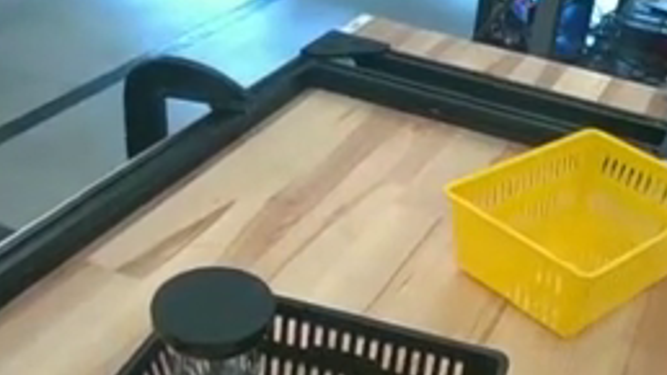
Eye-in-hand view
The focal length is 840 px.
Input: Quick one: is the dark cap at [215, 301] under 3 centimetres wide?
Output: no
